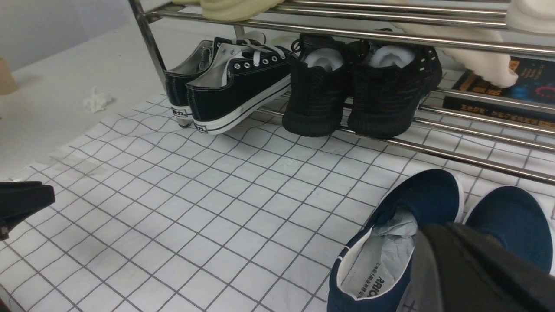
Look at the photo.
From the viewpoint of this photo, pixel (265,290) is 18.0 in away.
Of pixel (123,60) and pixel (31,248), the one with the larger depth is pixel (123,60).
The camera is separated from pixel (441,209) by 17.4 in.
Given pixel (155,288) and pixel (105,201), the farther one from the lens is pixel (105,201).
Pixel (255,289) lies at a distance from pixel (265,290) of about 0.5 in.
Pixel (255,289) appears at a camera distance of 18.1 in.
